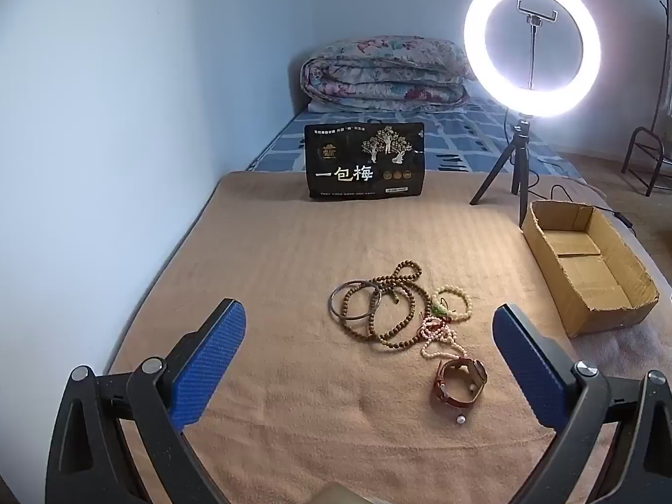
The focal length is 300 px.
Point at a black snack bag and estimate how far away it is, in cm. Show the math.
Location: (365, 159)
Endpoints: (305, 162), (424, 159)
Apparent span = √((424 − 305)² + (162 − 159)²) = 119 px
Real span ≈ 23.7 cm
Depth = focal length × real span / apparent span = 300 × 23.7 / 119 = 59.7 cm
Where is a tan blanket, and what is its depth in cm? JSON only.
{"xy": [277, 422], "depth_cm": 25.3}
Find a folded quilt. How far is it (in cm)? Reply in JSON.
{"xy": [384, 74], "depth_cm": 112.0}
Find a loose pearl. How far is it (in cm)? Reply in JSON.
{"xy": [460, 420], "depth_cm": 24.8}
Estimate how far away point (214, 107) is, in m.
0.597
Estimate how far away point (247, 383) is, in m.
0.287
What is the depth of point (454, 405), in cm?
26.3
